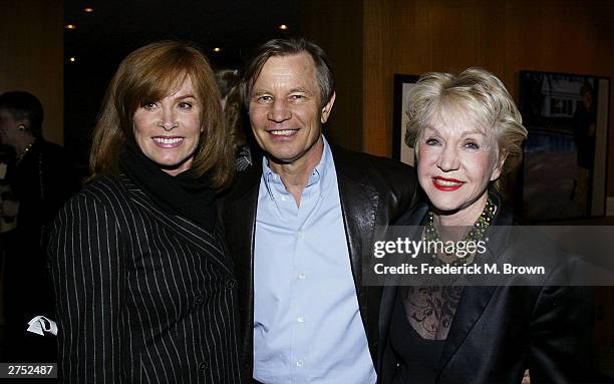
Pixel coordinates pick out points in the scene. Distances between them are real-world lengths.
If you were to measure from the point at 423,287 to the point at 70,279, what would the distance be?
799mm

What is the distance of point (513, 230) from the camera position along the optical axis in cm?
127

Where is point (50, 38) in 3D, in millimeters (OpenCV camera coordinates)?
(-1903, -1140, 4109)

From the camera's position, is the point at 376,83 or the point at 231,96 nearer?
the point at 231,96

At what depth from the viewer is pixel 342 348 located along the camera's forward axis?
1556 mm

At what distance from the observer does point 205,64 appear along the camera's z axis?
4.76ft

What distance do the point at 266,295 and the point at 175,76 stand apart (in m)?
0.65

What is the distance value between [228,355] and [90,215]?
0.52m

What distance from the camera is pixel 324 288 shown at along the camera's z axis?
1.57 meters

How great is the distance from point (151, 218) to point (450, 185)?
0.70 m

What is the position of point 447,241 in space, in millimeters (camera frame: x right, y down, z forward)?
(352, 123, 1381)

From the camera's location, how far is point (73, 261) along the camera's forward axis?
3.73ft

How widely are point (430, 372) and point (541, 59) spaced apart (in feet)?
10.1

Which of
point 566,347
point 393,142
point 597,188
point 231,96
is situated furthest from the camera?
point 597,188

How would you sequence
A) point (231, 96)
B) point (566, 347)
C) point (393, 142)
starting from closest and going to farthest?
point (566, 347) < point (231, 96) < point (393, 142)

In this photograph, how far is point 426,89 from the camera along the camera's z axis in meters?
1.36

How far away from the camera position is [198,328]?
132 cm

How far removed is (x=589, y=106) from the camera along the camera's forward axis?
3.82 m

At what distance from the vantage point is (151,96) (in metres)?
1.35

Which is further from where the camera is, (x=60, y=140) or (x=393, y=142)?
(x=60, y=140)

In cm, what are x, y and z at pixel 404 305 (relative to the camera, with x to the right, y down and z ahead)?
(24, 28, 137)

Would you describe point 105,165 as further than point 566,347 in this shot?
Yes

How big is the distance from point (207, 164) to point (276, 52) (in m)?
0.40
